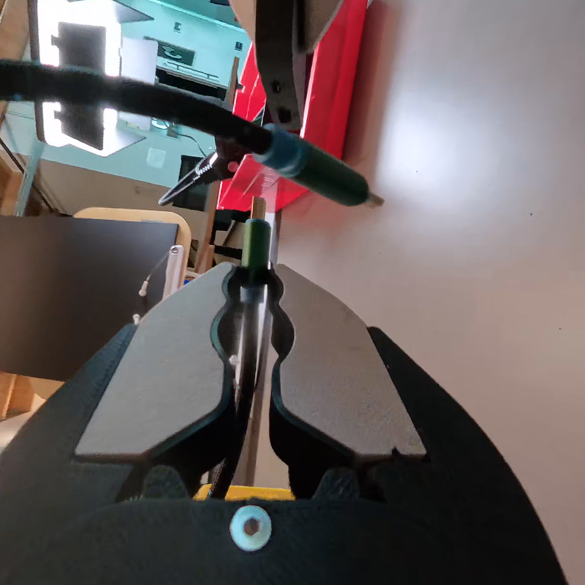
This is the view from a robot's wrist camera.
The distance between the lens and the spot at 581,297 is 6 inches.
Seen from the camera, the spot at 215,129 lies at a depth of 3 inches.
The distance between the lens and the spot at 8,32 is 150 inches.
